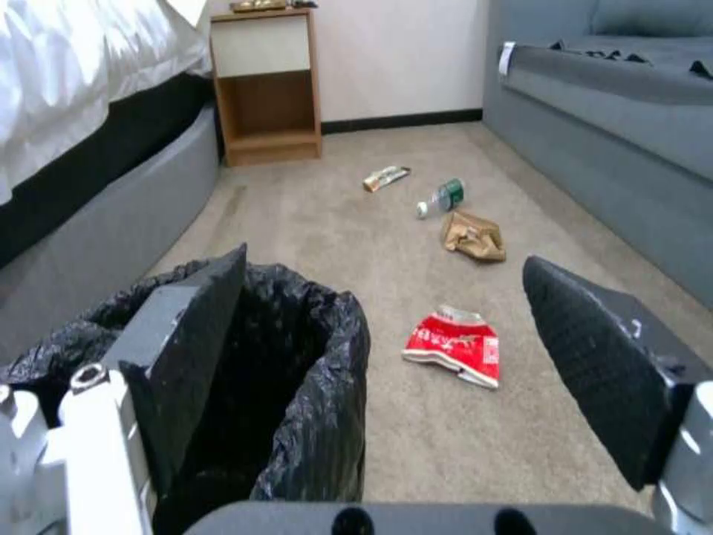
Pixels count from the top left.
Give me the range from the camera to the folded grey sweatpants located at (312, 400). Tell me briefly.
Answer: No folded grey sweatpants in view, so I can't say.
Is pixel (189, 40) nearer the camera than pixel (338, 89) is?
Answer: Yes
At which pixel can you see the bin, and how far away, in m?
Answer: (326, 388), 0.23 meters
